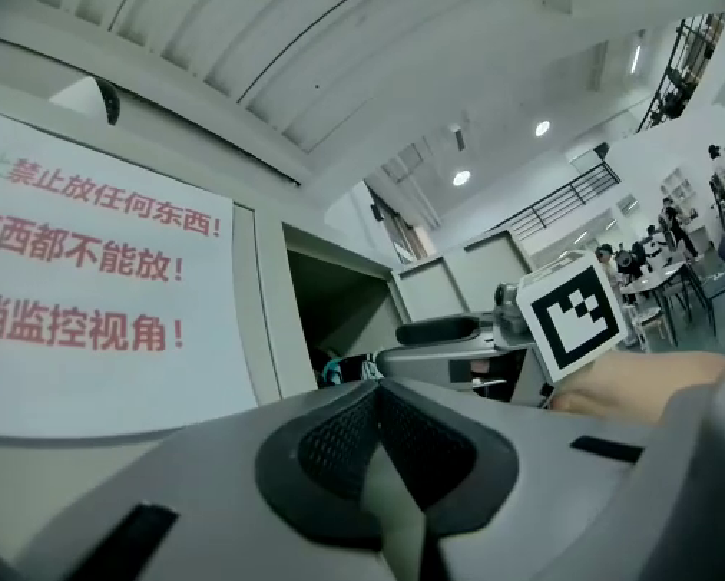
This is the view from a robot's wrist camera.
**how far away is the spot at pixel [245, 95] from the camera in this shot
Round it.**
The depth of the spot at pixel [245, 95] is 29 inches.

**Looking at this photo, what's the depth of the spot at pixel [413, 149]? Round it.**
Measured from the camera, the spot at pixel [413, 149] is 155 inches away.

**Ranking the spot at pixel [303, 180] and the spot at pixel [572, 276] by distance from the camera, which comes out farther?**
As for the spot at pixel [303, 180] and the spot at pixel [572, 276], the farther away is the spot at pixel [303, 180].

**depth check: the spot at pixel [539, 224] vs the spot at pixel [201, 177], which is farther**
Of the spot at pixel [539, 224] and the spot at pixel [201, 177], the one sitting further away is the spot at pixel [539, 224].

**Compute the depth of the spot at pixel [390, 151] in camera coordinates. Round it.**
Looking through the camera, the spot at pixel [390, 151] is about 41 inches away.

